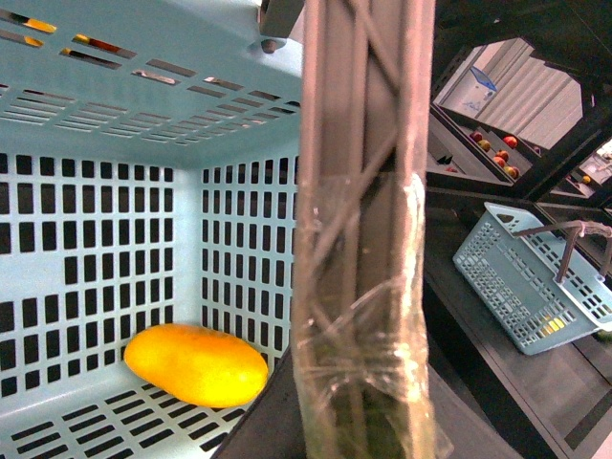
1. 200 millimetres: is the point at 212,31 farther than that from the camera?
No
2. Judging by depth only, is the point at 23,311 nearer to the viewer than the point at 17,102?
No
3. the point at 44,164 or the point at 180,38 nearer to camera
The point at 180,38
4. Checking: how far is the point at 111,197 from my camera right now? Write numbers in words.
Three hundred fourteen millimetres
